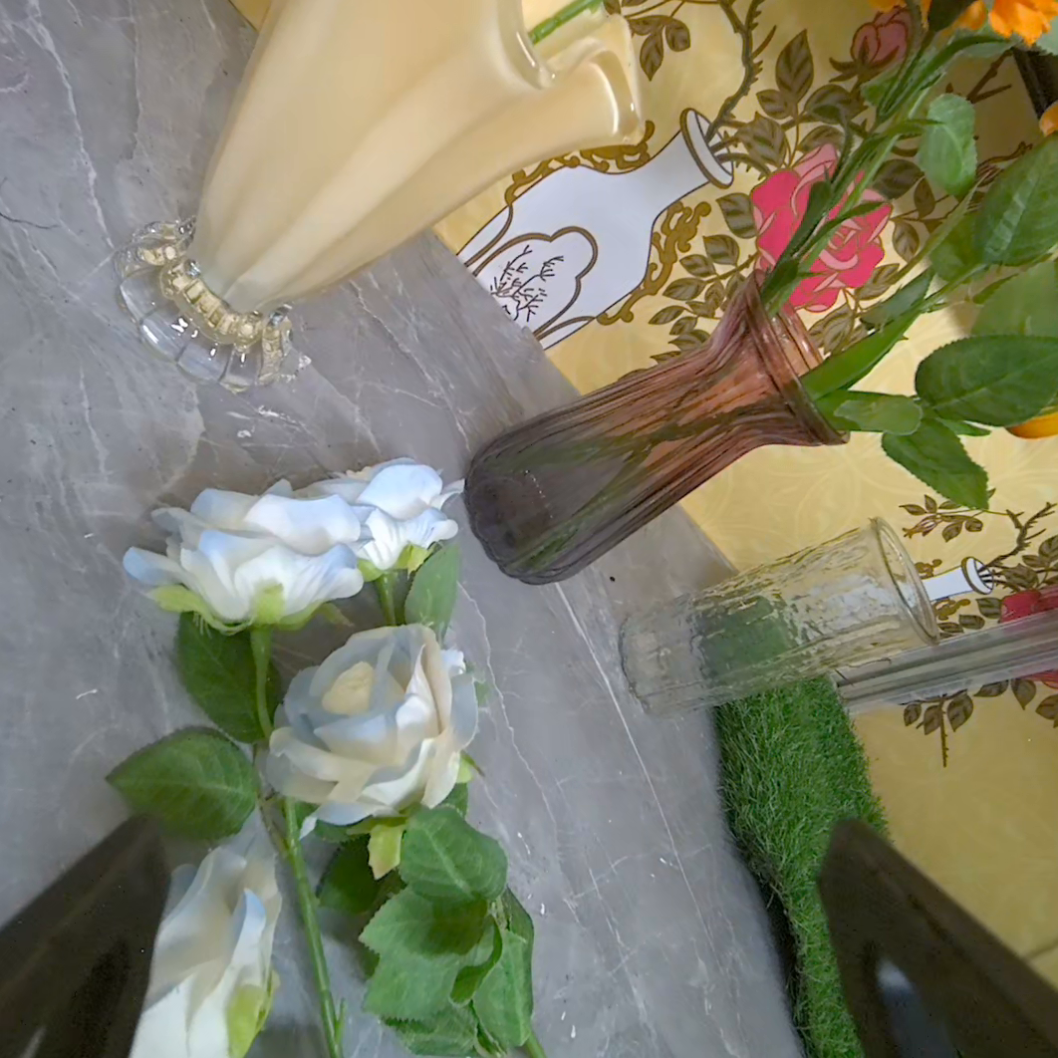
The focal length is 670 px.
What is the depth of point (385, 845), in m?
0.24
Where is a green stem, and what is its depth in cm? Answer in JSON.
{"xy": [289, 840], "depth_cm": 26.6}
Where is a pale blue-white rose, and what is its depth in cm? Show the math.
Pixel: (375, 728)
Endpoints: (269, 746), (476, 702)
Apparent span = √((476 - 269)² + (746 - 702)²) = 212 px
Actual span ≈ 7.6 cm
Depth = focal length × actual span / apparent span = 670 × 7.6 / 212 = 24.0 cm
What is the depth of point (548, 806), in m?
0.39
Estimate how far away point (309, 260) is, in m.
0.29
